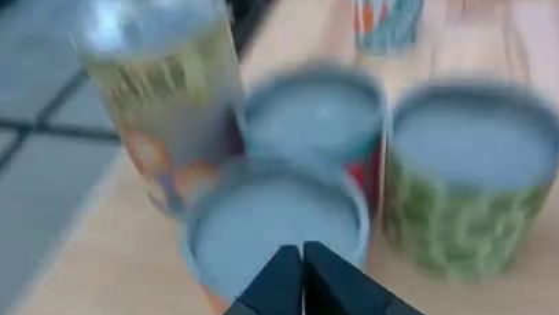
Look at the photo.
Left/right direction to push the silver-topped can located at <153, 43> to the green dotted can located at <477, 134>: right.
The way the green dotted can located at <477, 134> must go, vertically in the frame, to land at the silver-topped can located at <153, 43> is up.
